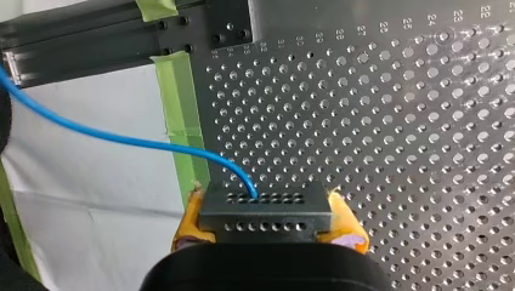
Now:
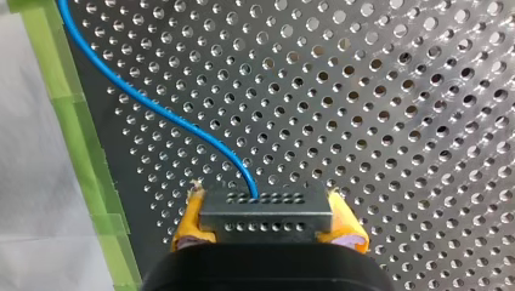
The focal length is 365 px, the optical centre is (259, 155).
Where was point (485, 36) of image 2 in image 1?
out of view
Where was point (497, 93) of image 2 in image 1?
out of view
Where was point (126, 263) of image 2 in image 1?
out of view
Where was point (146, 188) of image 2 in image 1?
out of view
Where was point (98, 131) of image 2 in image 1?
out of view
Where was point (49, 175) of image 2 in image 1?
out of view
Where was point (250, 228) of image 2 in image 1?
moved
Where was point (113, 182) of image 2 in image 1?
out of view
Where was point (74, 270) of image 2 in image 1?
out of view
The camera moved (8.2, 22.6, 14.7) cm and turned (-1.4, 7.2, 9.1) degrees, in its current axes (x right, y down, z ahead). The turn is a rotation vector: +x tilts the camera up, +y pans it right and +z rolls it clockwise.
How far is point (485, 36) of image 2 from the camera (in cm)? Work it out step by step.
Match in image 1: out of view, so can't triangulate
Depth by eye ≈ 25.4 cm
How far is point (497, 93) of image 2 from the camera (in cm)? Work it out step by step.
Match in image 1: out of view, so can't triangulate
Depth by eye ≈ 26.7 cm
